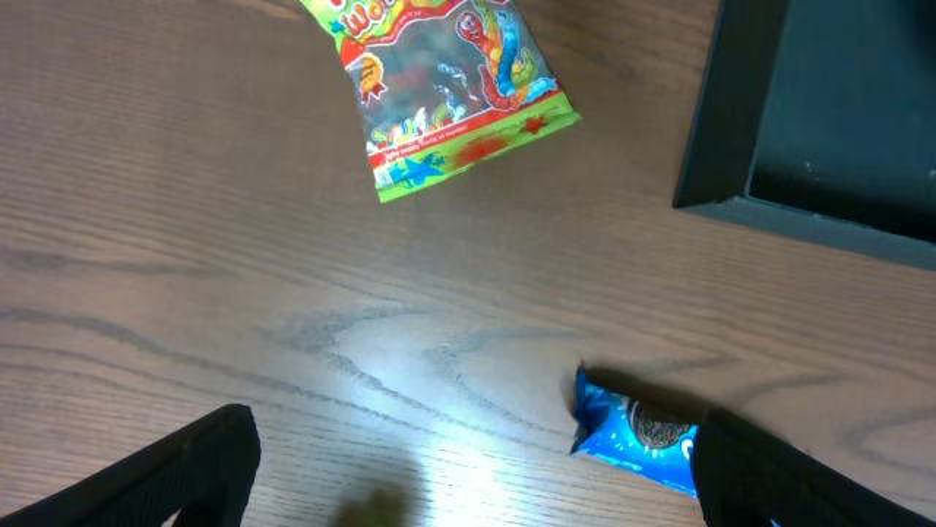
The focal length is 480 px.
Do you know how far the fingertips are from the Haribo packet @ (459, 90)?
The straight-line distance between the gripper tips and the Haribo packet @ (459, 90) is 24.8 centimetres.

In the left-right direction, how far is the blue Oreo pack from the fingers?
In the left-right direction, the blue Oreo pack is displaced from the claw by 10.2 centimetres right.

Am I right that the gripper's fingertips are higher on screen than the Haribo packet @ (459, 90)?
No.

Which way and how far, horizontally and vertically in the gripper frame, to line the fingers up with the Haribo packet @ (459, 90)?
The alignment correction needed for the Haribo packet @ (459, 90) in the gripper frame is 0.7 centimetres left and 3.9 centimetres up.

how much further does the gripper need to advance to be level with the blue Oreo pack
The axial distance from the jaws to the blue Oreo pack is 14.9 centimetres.

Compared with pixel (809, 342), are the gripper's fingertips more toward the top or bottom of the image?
The gripper's fingertips are closer to the bottom edge than pixel (809, 342).

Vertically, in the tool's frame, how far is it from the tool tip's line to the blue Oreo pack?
The up/down offset of the blue Oreo pack from the tool axis, in the end effector's frame, is 15.7 centimetres down.

